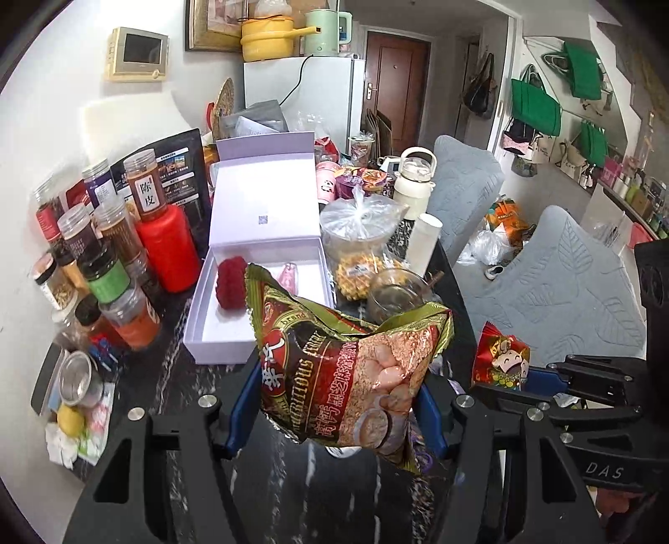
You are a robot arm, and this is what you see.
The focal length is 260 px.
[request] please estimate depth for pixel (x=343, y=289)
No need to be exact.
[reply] 44 cm
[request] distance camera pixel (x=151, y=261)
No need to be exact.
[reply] 38 cm
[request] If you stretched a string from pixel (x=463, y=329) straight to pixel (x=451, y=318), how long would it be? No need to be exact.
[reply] 37 cm
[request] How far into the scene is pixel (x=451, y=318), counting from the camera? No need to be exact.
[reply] 10 cm
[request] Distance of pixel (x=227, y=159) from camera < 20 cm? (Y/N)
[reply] N
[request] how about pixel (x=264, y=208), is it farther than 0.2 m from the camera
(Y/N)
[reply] Y
